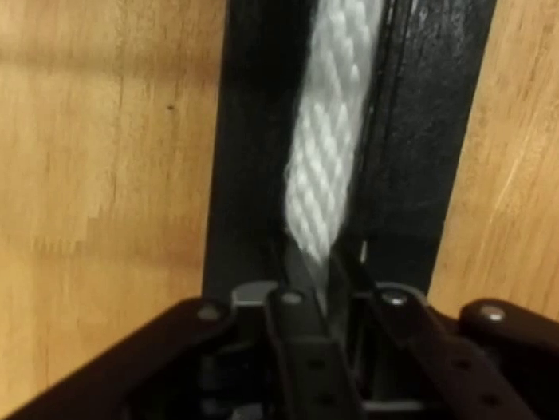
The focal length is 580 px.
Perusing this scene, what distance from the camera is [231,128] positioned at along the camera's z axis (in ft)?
0.52

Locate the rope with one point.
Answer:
(339,67)

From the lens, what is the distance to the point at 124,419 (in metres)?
0.09

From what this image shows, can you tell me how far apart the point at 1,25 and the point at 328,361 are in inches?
6.65

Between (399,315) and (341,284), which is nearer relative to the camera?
(399,315)

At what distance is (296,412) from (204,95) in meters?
0.15

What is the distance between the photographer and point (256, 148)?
0.16 metres

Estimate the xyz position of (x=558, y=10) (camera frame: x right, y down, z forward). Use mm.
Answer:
(94, -68, 214)

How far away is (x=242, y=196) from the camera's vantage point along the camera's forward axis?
0.544 ft

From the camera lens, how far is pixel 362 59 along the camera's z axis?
0.15 meters

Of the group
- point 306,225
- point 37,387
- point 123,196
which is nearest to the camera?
point 306,225

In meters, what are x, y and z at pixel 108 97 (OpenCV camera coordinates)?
(-0.062, -0.041, 0.208)

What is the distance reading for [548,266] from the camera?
0.810 feet

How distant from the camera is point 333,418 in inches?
3.34

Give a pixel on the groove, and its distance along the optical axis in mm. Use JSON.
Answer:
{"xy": [385, 67], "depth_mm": 157}

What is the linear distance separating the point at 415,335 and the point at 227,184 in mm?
71

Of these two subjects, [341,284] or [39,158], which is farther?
[39,158]

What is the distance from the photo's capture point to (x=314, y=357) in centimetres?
10.0

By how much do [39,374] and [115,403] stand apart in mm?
177
